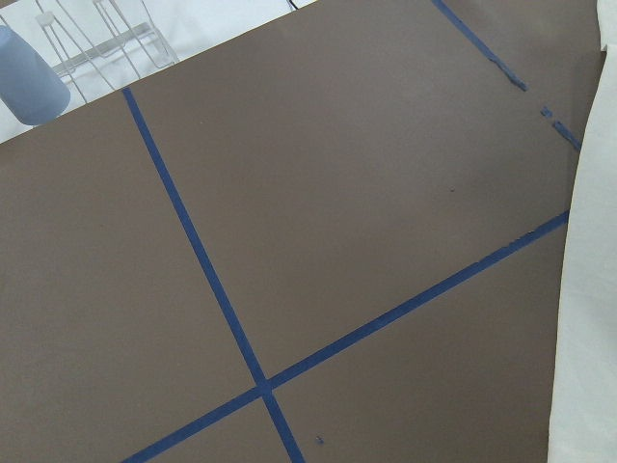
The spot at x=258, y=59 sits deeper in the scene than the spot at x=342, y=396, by 163 mm.
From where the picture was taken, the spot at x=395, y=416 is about 385 mm away.
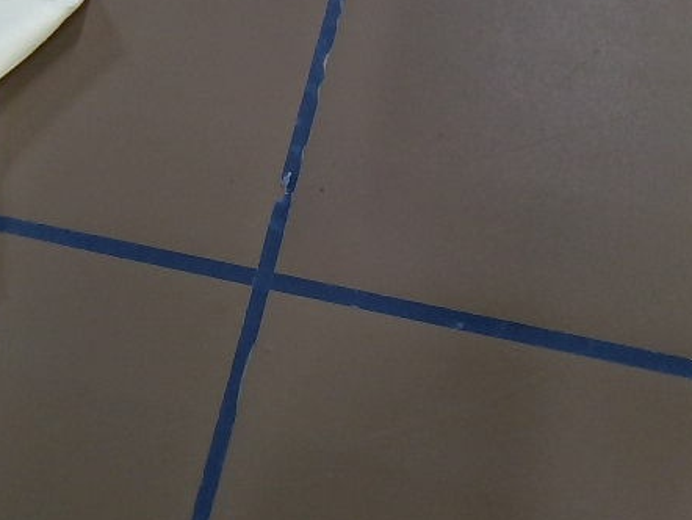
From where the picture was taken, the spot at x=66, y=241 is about 434 mm away.
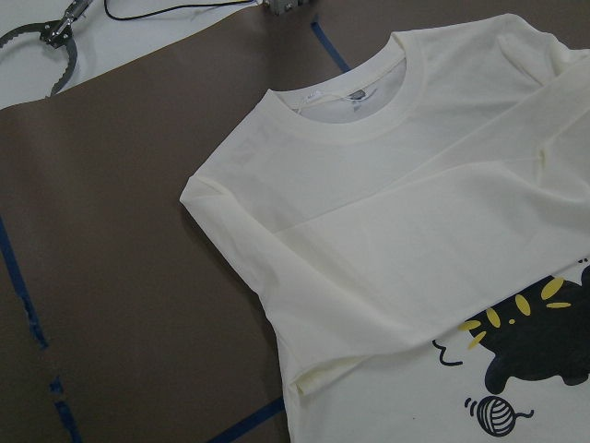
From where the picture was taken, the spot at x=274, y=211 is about 425 mm away.
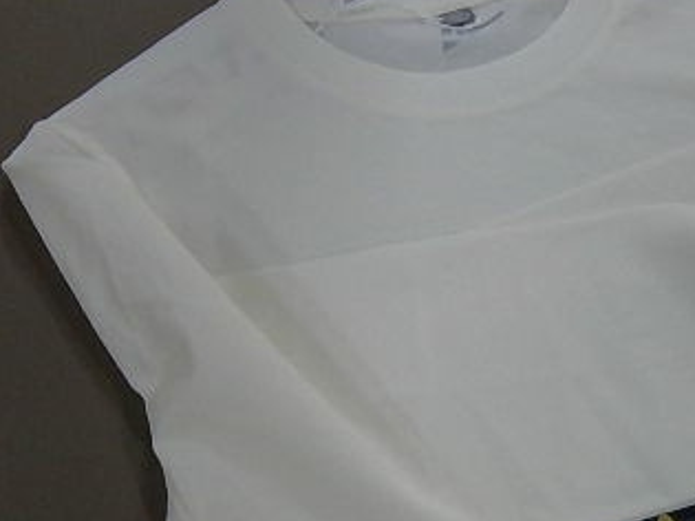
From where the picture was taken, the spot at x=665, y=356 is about 430 mm away.
